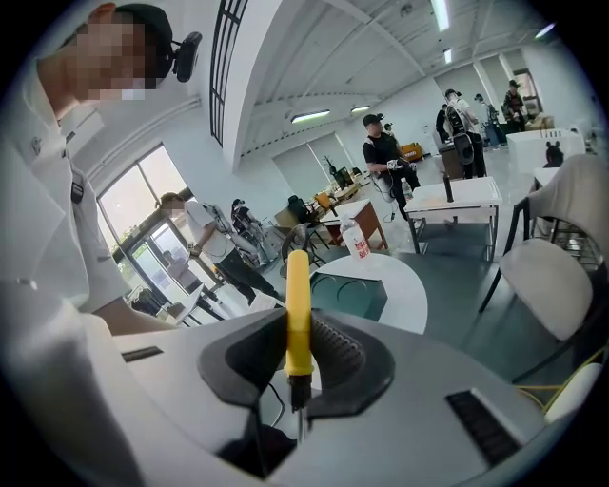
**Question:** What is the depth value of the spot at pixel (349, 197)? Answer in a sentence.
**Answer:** The depth of the spot at pixel (349, 197) is 4.16 meters.

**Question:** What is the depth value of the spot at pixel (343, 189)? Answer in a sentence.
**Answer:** The depth of the spot at pixel (343, 189) is 4.33 meters.

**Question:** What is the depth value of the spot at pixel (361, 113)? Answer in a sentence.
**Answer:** The depth of the spot at pixel (361, 113) is 4.26 meters.

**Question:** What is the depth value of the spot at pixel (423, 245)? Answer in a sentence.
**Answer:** The depth of the spot at pixel (423, 245) is 1.22 meters.

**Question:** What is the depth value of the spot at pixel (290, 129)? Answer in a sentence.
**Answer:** The depth of the spot at pixel (290, 129) is 3.71 meters.

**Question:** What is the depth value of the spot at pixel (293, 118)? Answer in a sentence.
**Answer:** The depth of the spot at pixel (293, 118) is 2.50 meters.

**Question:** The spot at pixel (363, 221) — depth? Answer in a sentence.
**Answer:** The camera sees the spot at pixel (363, 221) at a depth of 1.56 meters.

